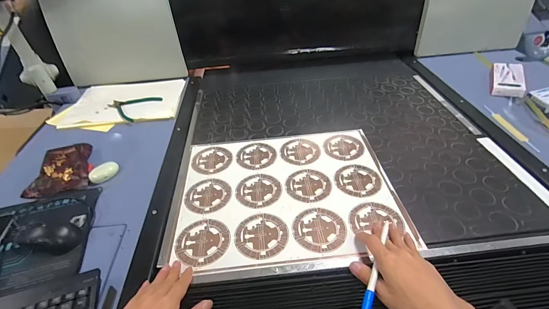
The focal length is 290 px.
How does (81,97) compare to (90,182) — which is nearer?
(90,182)

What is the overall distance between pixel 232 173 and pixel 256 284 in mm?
253

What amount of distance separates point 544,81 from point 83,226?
1343 millimetres

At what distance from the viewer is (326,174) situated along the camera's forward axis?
1.983 ft

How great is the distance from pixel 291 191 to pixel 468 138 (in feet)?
1.42

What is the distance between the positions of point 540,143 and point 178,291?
800mm

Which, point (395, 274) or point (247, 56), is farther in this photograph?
point (247, 56)

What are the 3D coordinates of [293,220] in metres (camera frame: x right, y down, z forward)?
(0.034, 0.117, 0.518)

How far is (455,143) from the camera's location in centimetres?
65.5

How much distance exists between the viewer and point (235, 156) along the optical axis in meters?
0.66

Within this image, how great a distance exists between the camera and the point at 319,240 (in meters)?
0.49

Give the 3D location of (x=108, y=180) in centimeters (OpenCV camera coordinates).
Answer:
(-37.0, 5.8, 65.0)

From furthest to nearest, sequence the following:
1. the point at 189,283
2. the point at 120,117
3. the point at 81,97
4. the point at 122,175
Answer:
the point at 81,97 > the point at 120,117 > the point at 122,175 > the point at 189,283

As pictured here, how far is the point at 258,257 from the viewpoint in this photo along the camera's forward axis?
0.47m

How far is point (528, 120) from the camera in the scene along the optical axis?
73.1 centimetres

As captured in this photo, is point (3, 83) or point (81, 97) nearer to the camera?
point (81, 97)

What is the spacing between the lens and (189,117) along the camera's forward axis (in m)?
0.80

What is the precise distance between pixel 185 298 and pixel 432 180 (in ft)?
1.59

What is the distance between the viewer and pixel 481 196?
53.6 cm

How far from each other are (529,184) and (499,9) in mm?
700

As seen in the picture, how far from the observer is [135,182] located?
2.024 ft

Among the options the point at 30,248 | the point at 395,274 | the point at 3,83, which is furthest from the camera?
the point at 3,83

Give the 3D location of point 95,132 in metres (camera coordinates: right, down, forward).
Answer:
(-0.468, -0.058, 0.765)
